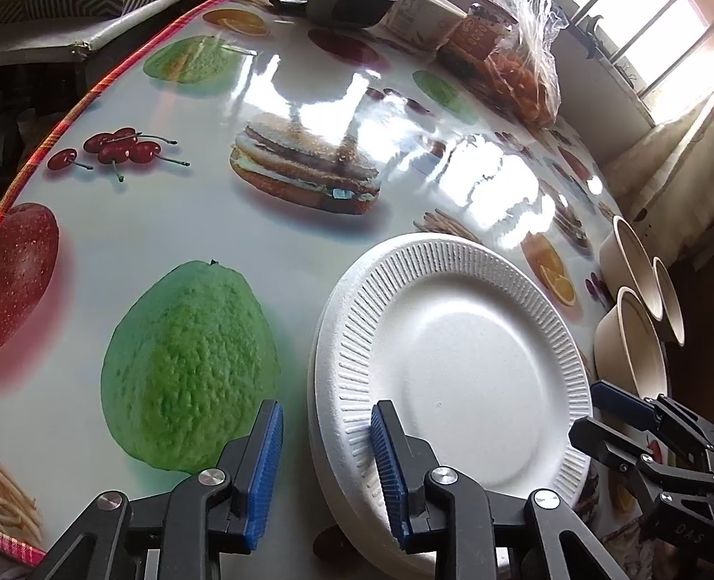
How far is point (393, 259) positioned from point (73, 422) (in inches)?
6.18

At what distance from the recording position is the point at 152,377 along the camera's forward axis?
0.379 ft

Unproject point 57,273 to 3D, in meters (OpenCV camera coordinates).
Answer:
(-0.132, -0.011, 0.112)

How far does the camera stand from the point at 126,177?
0.476 feet

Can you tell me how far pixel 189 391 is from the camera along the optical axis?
0.393ft

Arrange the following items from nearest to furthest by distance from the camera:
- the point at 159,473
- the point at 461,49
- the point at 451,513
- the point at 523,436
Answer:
1. the point at 451,513
2. the point at 159,473
3. the point at 523,436
4. the point at 461,49

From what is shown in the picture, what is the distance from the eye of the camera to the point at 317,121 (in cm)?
22.5

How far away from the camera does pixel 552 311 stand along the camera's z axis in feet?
0.64

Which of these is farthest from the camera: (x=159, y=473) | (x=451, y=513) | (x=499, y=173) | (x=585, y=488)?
(x=499, y=173)

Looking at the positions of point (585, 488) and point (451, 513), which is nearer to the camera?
point (451, 513)

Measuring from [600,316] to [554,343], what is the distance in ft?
0.55

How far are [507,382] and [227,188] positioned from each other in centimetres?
18.1

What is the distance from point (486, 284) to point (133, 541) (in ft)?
0.64

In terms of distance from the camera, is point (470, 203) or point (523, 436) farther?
point (470, 203)

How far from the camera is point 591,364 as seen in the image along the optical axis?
0.25m

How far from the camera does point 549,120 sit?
457mm

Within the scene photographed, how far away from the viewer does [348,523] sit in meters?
0.10

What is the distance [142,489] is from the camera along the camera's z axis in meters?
0.10

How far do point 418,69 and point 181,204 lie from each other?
352 mm

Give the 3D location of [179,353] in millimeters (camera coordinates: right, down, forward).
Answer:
(-71, 25, 124)

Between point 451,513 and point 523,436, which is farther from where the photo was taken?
point 523,436

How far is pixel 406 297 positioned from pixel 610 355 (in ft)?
0.67

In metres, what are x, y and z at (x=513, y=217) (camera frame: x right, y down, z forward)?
(0.139, -0.066, 0.281)
